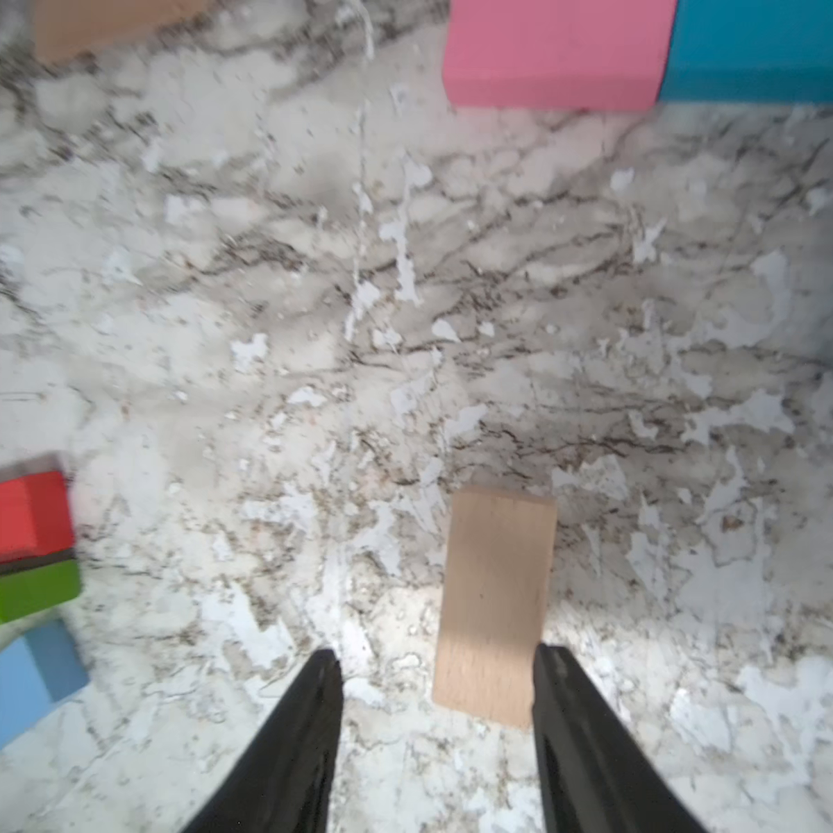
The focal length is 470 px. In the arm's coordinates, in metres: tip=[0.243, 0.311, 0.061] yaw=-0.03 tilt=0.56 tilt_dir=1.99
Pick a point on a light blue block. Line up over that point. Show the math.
Light blue block: at (750, 50)
Spot straight below the gripper: (453, 634)
Error right in the image ~ 0.072 m
Error up in the image ~ 0.137 m
Image right, in the arm's axes = (cos(yaw), sin(yaw)) = (cos(-0.03), sin(-0.03)) = (1.000, -0.030)
Image up, in the arm's axes = (-sin(yaw), cos(yaw)) = (0.030, 1.000)
Move = error right * image right + error up * image up = 0.072 * (1.000, -0.030) + 0.137 * (0.030, 1.000) = (0.076, 0.135) m
Goal = tip + move = (0.243, 0.311) + (0.076, 0.135) = (0.319, 0.446) m
Distance to move = sqrt(0.076**2 + 0.135**2) = 0.155 m
Lined up already (within 0.02 m)? 0.155 >= 0.02, so no
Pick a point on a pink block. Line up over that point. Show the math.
Pink block: at (532, 53)
Spot straight below the gripper: (453, 634)
Error right in the image ~ 0.019 m
Error up in the image ~ 0.146 m
Image right, in the arm's axes = (cos(yaw), sin(yaw)) = (cos(-0.03), sin(-0.03)) = (1.000, -0.030)
Image up, in the arm's axes = (-sin(yaw), cos(yaw)) = (0.030, 1.000)
Move = error right * image right + error up * image up = 0.019 * (1.000, -0.030) + 0.146 * (0.030, 1.000) = (0.023, 0.145) m
Goal = tip + move = (0.243, 0.311) + (0.023, 0.145) = (0.266, 0.456) m
Distance to move = sqrt(0.023**2 + 0.145**2) = 0.147 m
Lined up already (within 0.02 m)? 0.147 >= 0.02, so no
